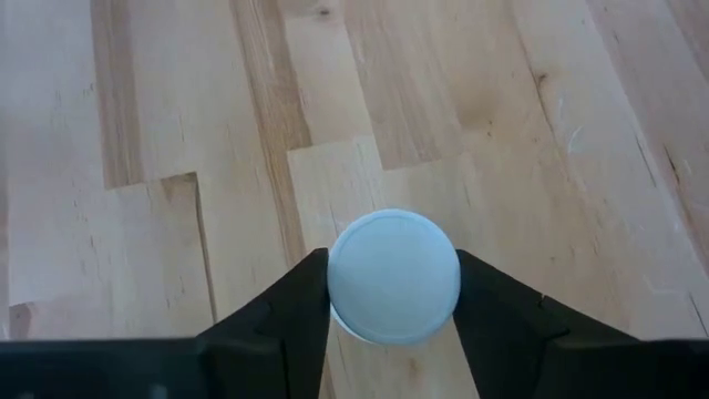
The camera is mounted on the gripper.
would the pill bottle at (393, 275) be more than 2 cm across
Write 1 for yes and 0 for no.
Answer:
1
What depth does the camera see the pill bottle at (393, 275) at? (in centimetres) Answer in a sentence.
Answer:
From the lens, the pill bottle at (393, 275) is about 9.3 cm away.
